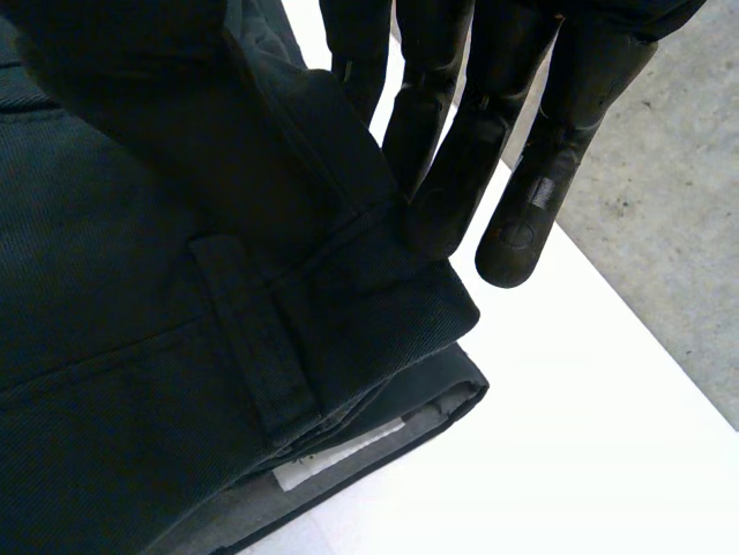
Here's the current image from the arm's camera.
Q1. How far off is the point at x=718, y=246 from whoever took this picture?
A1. Maybe 21.4 inches.

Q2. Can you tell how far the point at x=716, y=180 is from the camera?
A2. About 20.8 inches.

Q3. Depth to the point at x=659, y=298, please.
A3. Depth: 23.5 inches.

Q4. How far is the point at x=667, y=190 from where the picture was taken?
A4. Roughly 22.0 inches from the viewpoint.

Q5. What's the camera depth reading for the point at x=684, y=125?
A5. I'd say 20.9 inches.

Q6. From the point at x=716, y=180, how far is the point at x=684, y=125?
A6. Estimated: 3.0 inches.

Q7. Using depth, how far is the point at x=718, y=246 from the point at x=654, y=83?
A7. They're about 8.3 inches apart.

